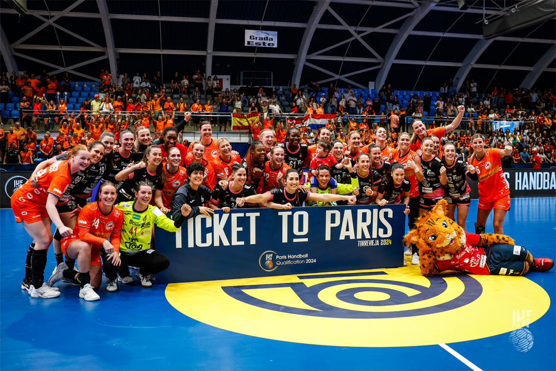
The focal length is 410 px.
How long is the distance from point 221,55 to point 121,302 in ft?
74.2

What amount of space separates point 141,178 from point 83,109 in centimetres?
1477

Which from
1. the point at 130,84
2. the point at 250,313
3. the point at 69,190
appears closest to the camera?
the point at 250,313

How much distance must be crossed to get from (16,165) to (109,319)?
41.4ft

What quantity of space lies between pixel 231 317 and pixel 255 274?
1.58m

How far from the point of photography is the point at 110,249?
5.54 m

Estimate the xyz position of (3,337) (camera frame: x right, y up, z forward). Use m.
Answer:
(-2.86, -1.58, 4.31)

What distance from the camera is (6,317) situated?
484cm

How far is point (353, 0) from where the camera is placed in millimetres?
23547

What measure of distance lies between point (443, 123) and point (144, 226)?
64.1 feet

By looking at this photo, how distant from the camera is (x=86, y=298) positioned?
17.9ft

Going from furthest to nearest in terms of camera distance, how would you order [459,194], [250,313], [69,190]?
[459,194] → [69,190] → [250,313]

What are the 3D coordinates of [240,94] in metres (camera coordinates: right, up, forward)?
(-2.24, 5.42, 24.69)

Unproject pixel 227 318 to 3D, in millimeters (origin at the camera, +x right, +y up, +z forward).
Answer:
(-595, -1553, 4852)

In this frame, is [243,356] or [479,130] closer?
[243,356]

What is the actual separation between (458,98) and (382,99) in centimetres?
577

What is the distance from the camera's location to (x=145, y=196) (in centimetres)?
582

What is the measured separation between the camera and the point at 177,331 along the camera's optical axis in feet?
14.6

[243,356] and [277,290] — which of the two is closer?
[243,356]

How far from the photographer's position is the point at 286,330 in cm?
448

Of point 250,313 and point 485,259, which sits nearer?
point 250,313

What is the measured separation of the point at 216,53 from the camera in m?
25.6

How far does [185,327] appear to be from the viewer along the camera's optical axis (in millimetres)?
4566
